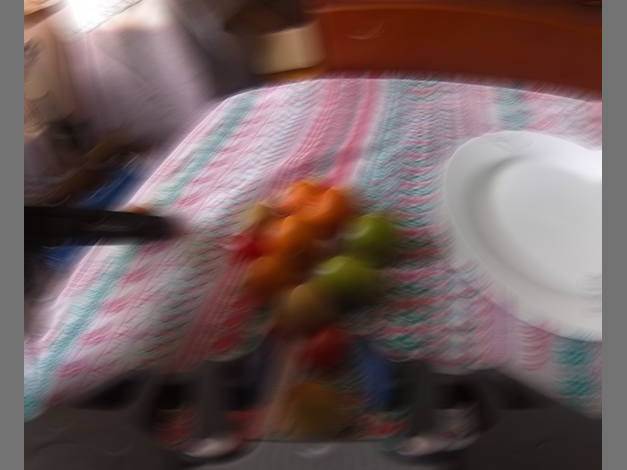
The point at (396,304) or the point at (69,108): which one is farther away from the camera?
The point at (69,108)
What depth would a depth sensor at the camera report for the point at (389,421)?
0.140 meters
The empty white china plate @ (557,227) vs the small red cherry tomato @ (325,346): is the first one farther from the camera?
Yes
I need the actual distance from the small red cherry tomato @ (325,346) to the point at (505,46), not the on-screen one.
0.362 meters
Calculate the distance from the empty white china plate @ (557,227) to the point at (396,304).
0.124 meters
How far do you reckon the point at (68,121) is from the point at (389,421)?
0.833 meters
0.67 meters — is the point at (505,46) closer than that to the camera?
Yes
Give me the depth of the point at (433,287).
0.186 meters
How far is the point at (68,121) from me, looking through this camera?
0.631 meters
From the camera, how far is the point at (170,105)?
0.558 meters
